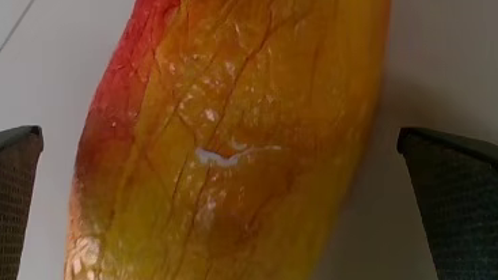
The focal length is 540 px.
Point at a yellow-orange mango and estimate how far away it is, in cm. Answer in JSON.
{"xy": [242, 106], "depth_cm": 8.0}
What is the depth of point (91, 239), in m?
0.090
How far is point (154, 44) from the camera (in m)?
0.085
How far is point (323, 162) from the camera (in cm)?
8.3
